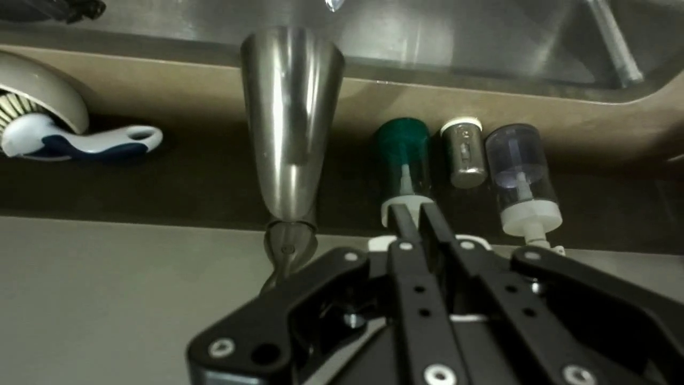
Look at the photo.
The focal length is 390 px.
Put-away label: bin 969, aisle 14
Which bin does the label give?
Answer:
Bin 969
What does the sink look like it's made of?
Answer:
Stainless steel
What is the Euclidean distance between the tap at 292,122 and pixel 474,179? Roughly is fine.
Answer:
12 inches
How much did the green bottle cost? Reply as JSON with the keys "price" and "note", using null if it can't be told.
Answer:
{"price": null, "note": "The photo doesn't show what the green bottle cost."}
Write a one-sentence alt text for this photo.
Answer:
A black robot gripper reaches towards pump bottles lined up beside a kitchen sink.
